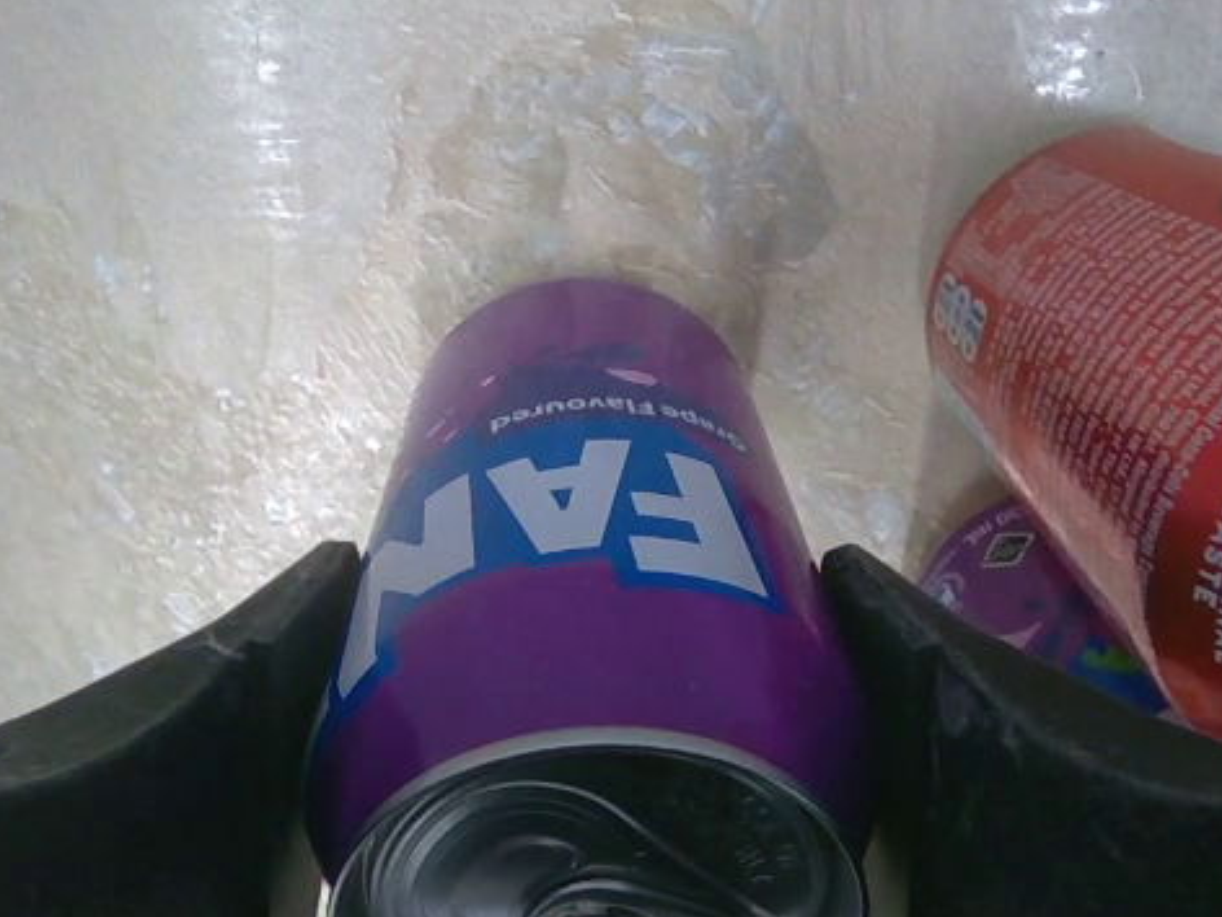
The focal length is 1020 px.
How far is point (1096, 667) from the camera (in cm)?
15.8
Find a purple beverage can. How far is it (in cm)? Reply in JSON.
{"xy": [586, 757], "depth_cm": 9.5}
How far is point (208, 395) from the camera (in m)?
0.21
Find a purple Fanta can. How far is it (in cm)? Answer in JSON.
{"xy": [1000, 576], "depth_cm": 18.7}
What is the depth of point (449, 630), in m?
0.11
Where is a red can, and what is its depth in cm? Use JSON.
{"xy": [1174, 330], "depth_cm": 11.3}
